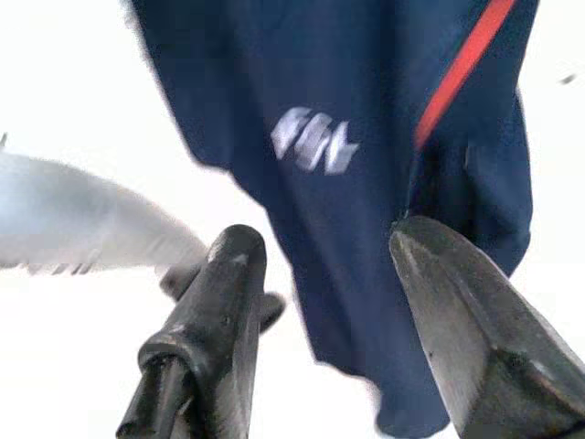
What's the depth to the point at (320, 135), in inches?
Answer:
Around 8.1 inches.
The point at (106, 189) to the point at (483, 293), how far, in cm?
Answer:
Somewhere around 32.0 centimetres.
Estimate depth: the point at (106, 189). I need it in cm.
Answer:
Around 31.6 centimetres.
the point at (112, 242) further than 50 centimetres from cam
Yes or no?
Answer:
no
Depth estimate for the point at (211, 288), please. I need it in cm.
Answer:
6.7 centimetres from the camera.
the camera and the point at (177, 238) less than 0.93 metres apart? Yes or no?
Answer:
yes
